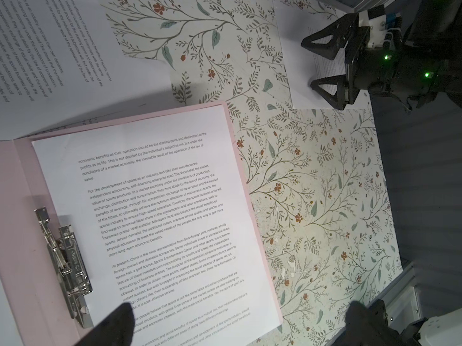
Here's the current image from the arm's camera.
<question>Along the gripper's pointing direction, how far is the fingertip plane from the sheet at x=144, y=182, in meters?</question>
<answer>I'd say 0.177m.</answer>
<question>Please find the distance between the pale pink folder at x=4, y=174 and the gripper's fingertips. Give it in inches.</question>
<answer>10.7in from the fingertips.</answer>
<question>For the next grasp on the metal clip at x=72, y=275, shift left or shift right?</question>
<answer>Left, judging by the image.</answer>
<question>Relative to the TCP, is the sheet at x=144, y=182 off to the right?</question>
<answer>Nope.</answer>
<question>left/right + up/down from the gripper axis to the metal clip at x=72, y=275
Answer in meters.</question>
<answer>Move the gripper 0.182m left and 0.095m down.</answer>
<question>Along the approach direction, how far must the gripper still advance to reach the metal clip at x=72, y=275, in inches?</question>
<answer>Around 4.5in forward.</answer>
